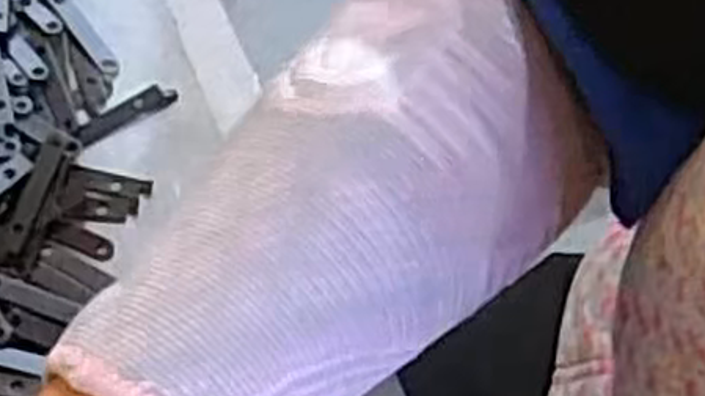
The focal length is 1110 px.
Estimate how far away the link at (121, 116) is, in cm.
42.6
